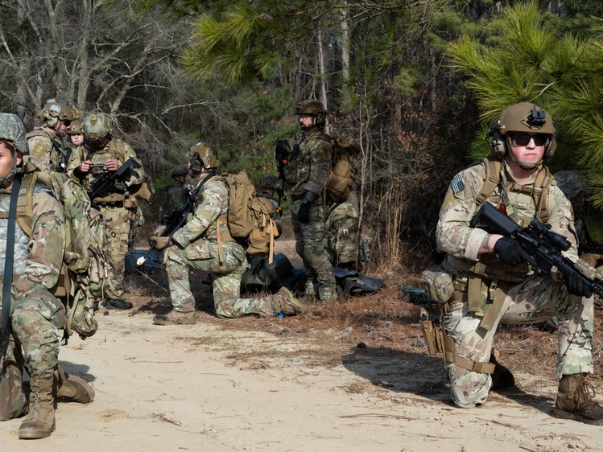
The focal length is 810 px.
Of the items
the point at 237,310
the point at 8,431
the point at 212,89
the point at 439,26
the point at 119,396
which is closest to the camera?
the point at 8,431

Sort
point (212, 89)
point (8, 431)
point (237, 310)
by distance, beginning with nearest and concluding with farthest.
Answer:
point (8, 431) → point (237, 310) → point (212, 89)

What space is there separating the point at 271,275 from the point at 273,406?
489 centimetres

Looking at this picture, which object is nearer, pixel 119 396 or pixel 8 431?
pixel 8 431

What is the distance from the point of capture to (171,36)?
66.0 ft

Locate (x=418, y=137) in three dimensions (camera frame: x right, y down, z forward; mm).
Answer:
(1969, -1489, 13807)

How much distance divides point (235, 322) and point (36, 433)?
13.7 ft

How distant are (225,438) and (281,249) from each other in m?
10.6

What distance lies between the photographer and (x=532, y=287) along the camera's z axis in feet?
16.9

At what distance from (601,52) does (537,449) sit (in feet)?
11.5

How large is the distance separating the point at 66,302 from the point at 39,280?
1.23ft

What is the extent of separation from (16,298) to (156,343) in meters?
3.10

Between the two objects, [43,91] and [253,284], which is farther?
[43,91]

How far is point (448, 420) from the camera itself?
4931mm

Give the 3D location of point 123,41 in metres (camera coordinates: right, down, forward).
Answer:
(-4.48, -4.65, 20.36)

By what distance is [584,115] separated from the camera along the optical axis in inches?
263

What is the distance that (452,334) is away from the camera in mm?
5270

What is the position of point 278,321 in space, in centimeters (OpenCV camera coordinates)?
(-25, 100, 851)

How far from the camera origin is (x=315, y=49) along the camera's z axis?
73.7 feet

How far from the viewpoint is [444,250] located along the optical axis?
5158mm

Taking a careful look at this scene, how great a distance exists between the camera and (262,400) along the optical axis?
5467 millimetres

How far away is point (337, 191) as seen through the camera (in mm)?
9838

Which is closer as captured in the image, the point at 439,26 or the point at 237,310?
the point at 237,310
